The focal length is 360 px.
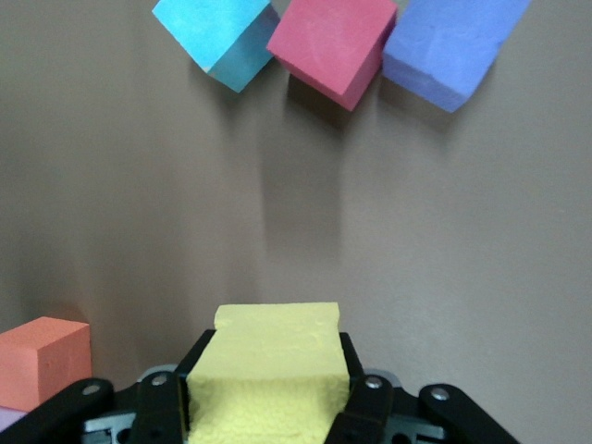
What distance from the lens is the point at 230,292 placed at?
1.056 feet

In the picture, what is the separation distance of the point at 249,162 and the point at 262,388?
0.21 meters

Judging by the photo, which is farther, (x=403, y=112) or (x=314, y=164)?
(x=314, y=164)

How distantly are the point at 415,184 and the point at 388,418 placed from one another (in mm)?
210

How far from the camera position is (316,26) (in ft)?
0.71

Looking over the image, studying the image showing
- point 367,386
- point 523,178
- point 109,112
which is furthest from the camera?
point 109,112

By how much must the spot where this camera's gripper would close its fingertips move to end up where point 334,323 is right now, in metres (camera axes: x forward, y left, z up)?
(0.001, -0.027, 0.017)

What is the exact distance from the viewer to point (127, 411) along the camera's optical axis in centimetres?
10.7

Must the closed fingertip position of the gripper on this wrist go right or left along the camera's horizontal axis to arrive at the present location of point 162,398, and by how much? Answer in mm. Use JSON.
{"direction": "left", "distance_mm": 30}

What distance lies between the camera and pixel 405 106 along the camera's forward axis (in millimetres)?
268

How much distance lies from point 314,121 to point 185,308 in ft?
0.68

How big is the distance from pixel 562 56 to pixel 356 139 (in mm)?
147

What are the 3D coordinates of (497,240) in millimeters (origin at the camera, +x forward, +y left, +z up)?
(267, -148, -11)

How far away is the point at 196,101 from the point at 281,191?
0.11 meters

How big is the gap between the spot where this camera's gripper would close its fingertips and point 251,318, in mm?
23

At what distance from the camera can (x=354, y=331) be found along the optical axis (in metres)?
0.30

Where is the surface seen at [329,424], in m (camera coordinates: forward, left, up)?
(0.122, -0.011, -0.068)

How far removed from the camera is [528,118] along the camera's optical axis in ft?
0.82

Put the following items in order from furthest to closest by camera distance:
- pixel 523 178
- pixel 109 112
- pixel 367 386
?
pixel 109 112 > pixel 523 178 > pixel 367 386

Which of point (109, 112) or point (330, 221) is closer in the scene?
point (330, 221)

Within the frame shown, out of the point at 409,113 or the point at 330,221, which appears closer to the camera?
the point at 409,113

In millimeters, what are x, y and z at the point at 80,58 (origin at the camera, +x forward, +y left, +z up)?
(323, 198, 152)

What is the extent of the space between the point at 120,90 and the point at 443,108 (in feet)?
0.90

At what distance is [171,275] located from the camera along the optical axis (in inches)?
13.11

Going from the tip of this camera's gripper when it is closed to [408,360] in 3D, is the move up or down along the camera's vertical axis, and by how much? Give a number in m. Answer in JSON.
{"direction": "down", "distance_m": 0.048}

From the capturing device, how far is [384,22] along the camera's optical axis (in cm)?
20.9

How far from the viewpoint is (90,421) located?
3.97 inches
